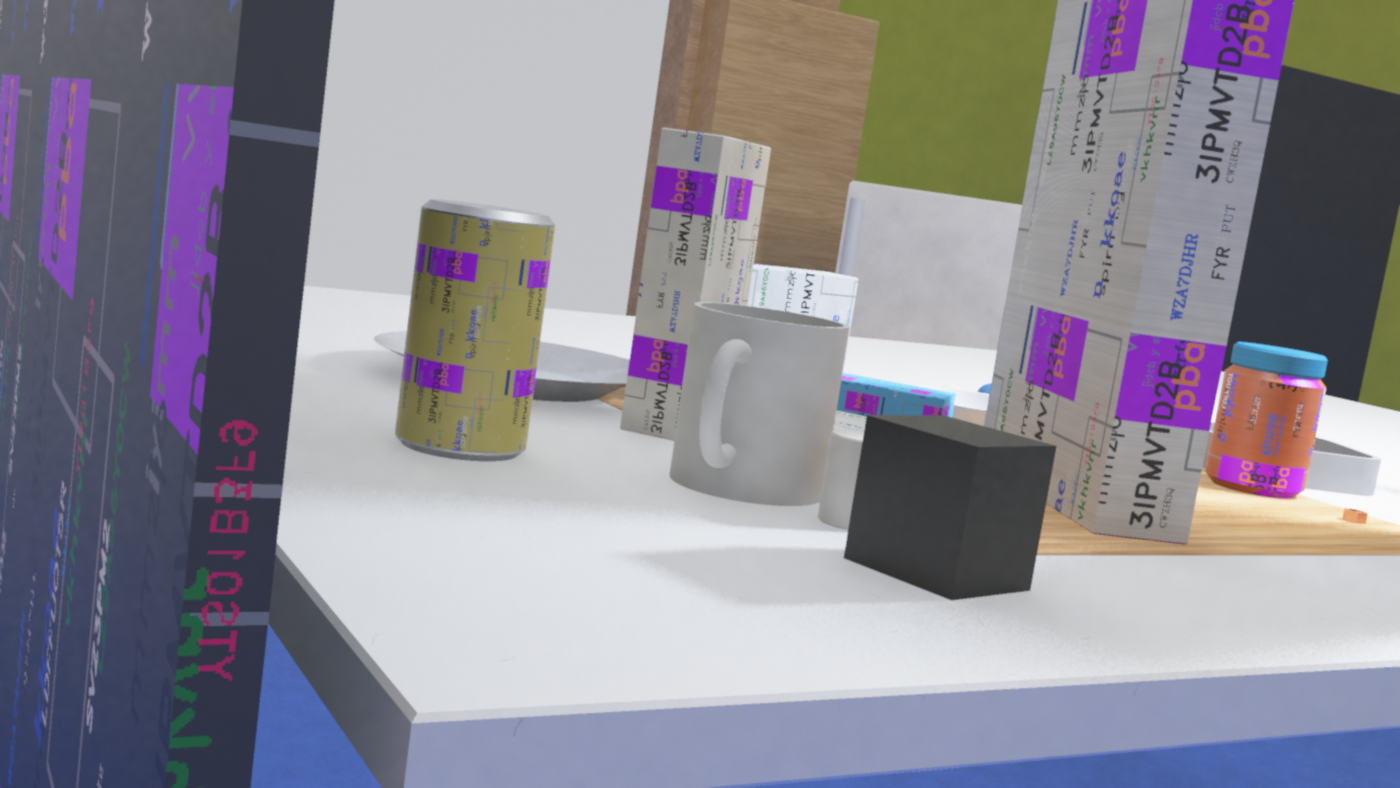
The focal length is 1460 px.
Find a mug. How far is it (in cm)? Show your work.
Position in the image: (758, 404)
Edges: (681, 393), (834, 417)
Size in pixels = sqrt((834 - 681)**2 + (417 - 393)**2) = 155 px
Physical size ~ 7.6 cm
Distance = focal length * physical size / size in pixels = 1460 * 7.6 / 155 = 71.6 cm
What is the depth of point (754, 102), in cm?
301.4
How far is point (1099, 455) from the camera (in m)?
0.755
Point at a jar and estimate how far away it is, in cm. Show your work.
Position in the image: (1267, 420)
Edges: (1252, 493), (1281, 348)
Size in pixels = sqrt((1281 - 1252)**2 + (493 - 348)**2) = 148 px
Physical size ~ 9.6 cm
Distance = focal length * physical size / size in pixels = 1460 * 9.6 / 148 = 94.7 cm
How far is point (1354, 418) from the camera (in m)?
1.615
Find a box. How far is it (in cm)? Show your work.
Position in the image: (690, 262)
Edges: (673, 440), (716, 135)
Size in pixels = sqrt((716 - 673)**2 + (440 - 135)**2) = 308 px
Physical size ~ 17.6 cm
Distance = focal length * physical size / size in pixels = 1460 * 17.6 / 308 = 83.4 cm
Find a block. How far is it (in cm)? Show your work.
Position in the image: (949, 505)
Edges: (854, 491), (1041, 525)
Size in pixels = sqrt((1041 - 854)**2 + (525 - 491)**2) = 190 px
Physical size ~ 7.8 cm
Distance = focal length * physical size / size in pixels = 1460 * 7.8 / 190 = 59.9 cm
